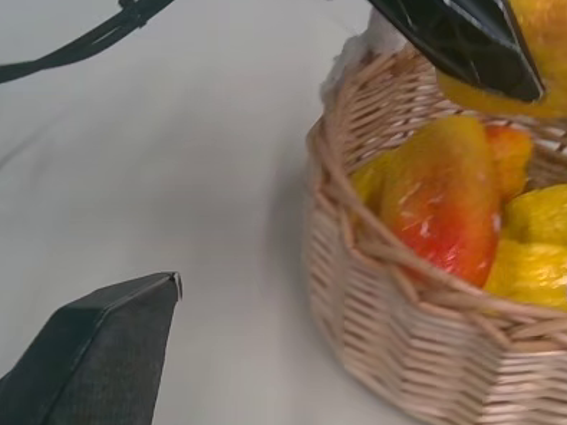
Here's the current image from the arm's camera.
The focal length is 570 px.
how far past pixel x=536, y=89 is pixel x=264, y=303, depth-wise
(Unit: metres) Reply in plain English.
The depth of pixel x=264, y=303 minus the depth of pixel x=536, y=89 comes out to 0.160 m.

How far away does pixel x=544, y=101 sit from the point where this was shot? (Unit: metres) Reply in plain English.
The camera sees pixel x=544, y=101 at a depth of 0.158 m.

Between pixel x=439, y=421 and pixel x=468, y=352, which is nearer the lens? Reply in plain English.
Comparing pixel x=468, y=352 with pixel x=439, y=421, the nearer to the camera is pixel x=468, y=352.

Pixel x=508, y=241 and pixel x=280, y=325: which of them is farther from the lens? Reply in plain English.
Comparing pixel x=280, y=325 and pixel x=508, y=241, the more distant object is pixel x=280, y=325.

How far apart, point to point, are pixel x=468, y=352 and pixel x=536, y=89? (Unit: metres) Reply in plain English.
The actual distance between pixel x=468, y=352 and pixel x=536, y=89 is close to 0.099 m.

